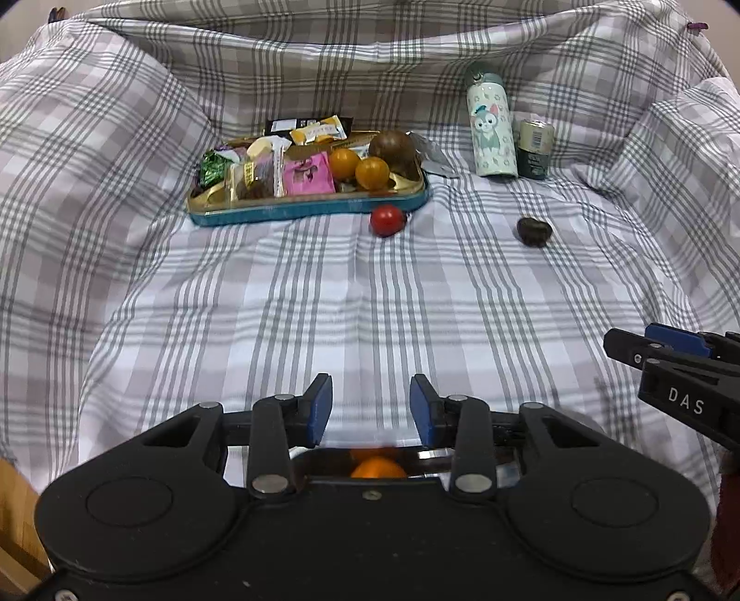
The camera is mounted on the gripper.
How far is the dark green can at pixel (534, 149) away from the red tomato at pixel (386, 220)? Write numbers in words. twelve inches
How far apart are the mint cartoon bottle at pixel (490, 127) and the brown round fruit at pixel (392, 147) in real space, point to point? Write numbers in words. seven inches
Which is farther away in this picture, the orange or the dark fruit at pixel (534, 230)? the dark fruit
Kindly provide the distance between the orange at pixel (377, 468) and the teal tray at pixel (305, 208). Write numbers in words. twelve inches
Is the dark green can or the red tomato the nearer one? the red tomato
